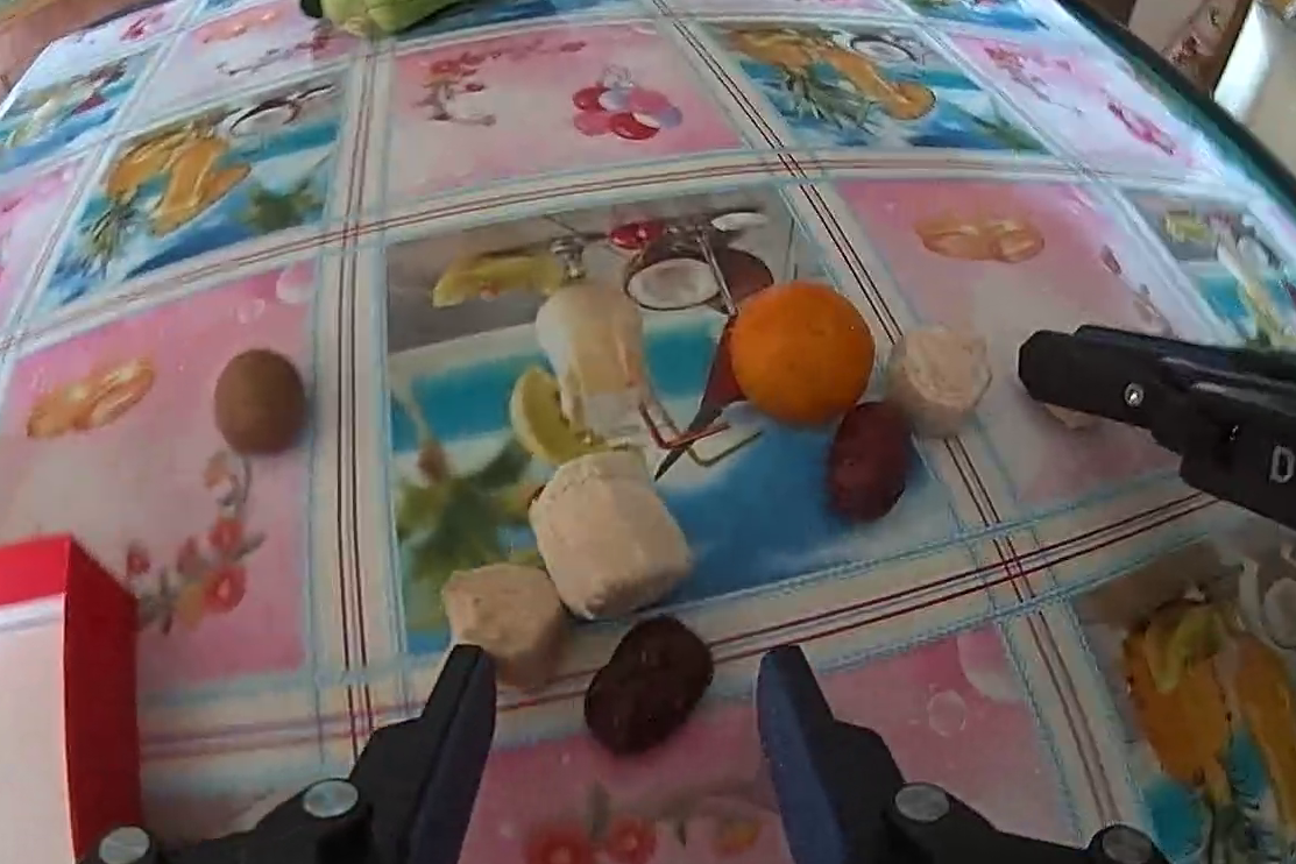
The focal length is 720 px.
Prompt: Which is closer to where the photo was taken from, the brown round fruit at x=257, y=390 or the dark wrinkled date at x=659, y=668?
Response: dark wrinkled date

Prompt: Find the distance between the brown round fruit at x=257, y=390 and the dark wrinkled date at x=659, y=668. In cm, please. Roughly is fine. Digits only.
Response: 11

Prompt: Can the hand, opened 3 centimetres, get around the dark wrinkled date at x=659, y=668? Answer yes or no.
Response: Yes.

